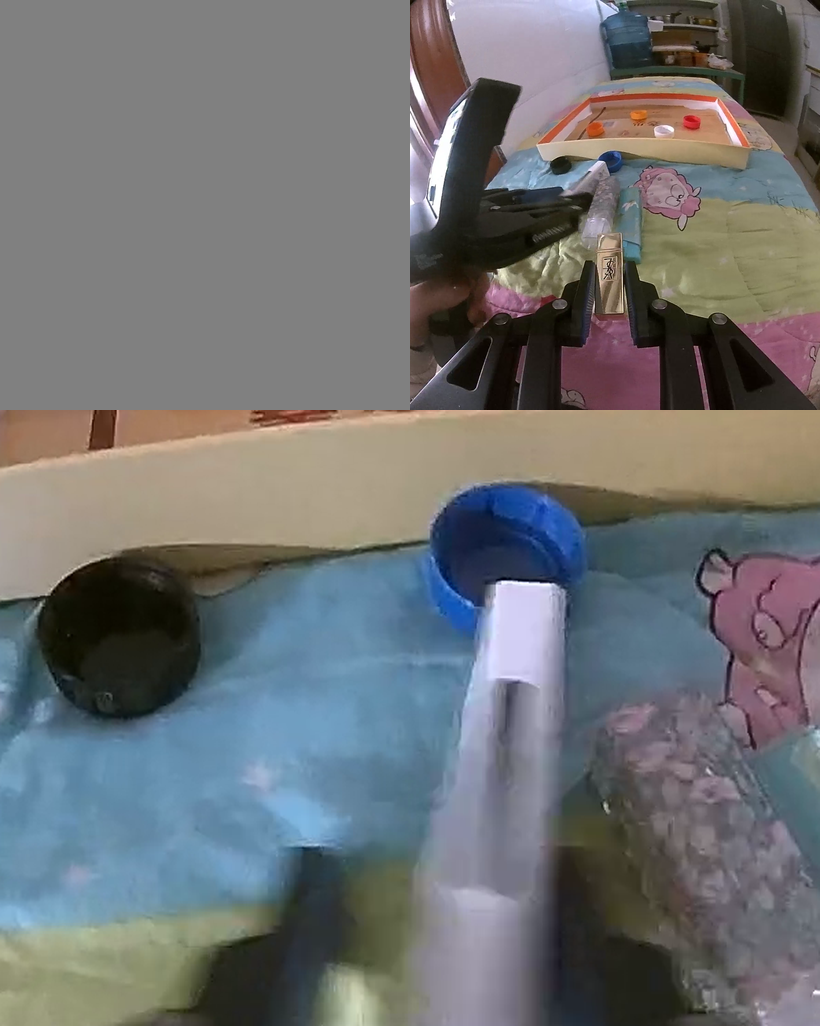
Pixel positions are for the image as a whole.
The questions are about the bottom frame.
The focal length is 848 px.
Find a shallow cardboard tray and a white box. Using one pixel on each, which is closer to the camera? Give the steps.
Shallow cardboard tray: pixel (453, 500), depth ≈ 16.2 cm
White box: pixel (500, 794), depth ≈ 11.9 cm
Comparison: 11.9 < 16.2
Closer to the camera: white box
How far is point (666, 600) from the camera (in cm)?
16.9
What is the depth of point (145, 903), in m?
0.122
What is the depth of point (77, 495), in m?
0.141
